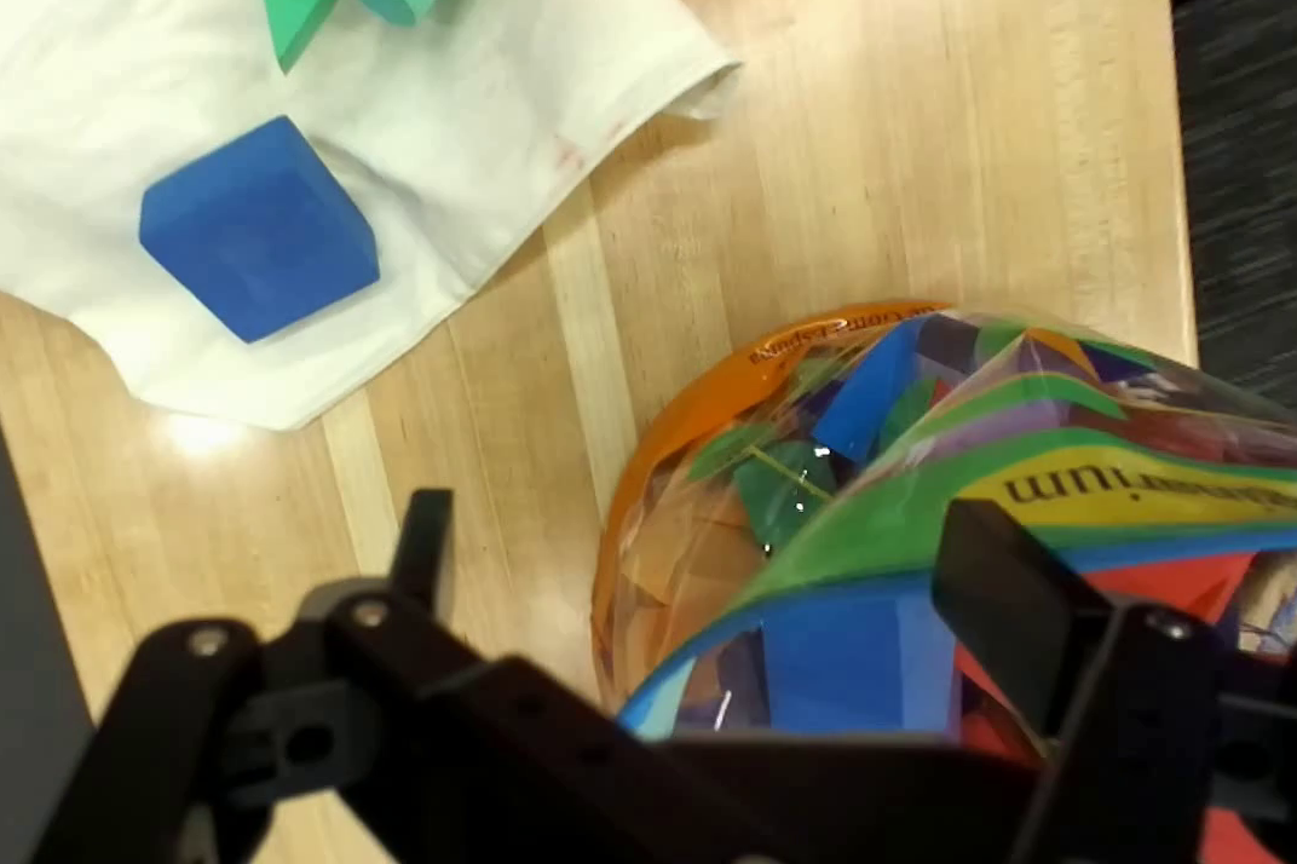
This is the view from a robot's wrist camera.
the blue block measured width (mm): 83
